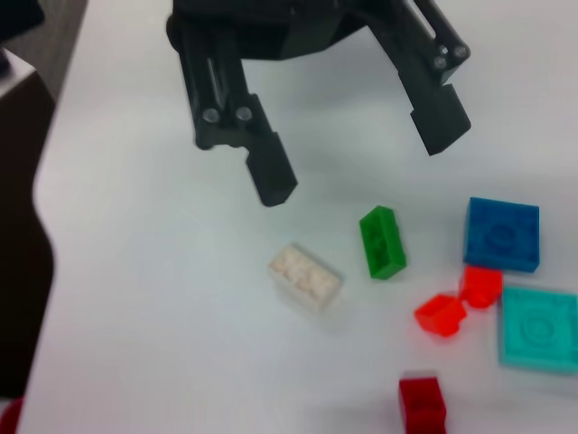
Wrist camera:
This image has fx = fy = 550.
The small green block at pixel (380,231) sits 26.0 cm from the camera.
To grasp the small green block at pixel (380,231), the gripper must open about 1.8 cm.
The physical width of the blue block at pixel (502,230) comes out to 3.2 cm.
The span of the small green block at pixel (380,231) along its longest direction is 3.3 cm.
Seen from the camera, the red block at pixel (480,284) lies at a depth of 23.9 cm.
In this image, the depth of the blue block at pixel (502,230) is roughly 25.7 cm.
